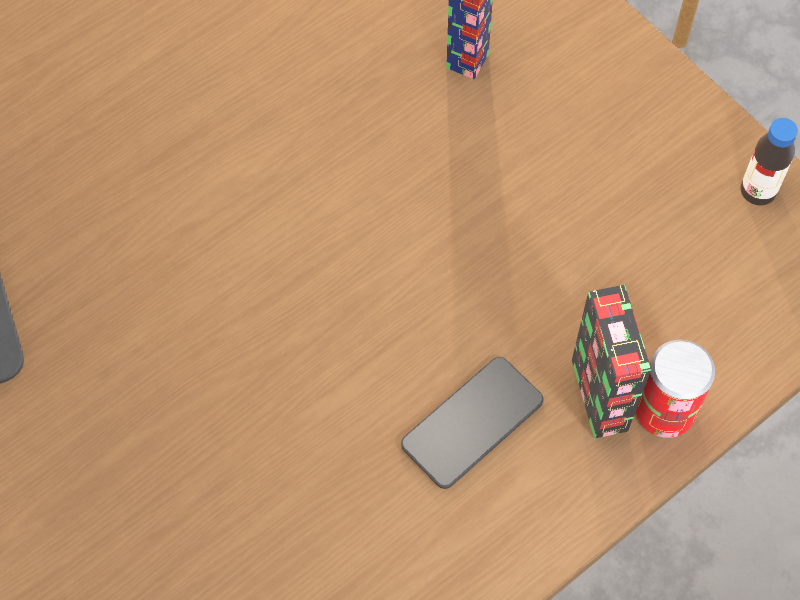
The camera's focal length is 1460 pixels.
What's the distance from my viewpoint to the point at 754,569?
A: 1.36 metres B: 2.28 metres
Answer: B: 2.28 metres
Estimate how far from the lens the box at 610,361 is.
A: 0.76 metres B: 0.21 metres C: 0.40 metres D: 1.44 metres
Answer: D: 1.44 metres
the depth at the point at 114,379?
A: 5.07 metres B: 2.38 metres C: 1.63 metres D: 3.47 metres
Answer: C: 1.63 metres
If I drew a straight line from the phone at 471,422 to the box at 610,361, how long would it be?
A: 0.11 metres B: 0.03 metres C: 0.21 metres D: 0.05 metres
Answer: C: 0.21 metres
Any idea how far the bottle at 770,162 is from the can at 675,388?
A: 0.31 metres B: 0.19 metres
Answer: A: 0.31 metres
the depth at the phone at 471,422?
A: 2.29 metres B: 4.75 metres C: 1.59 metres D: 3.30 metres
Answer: C: 1.59 metres
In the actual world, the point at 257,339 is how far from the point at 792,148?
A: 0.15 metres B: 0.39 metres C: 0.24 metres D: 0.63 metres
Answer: D: 0.63 metres
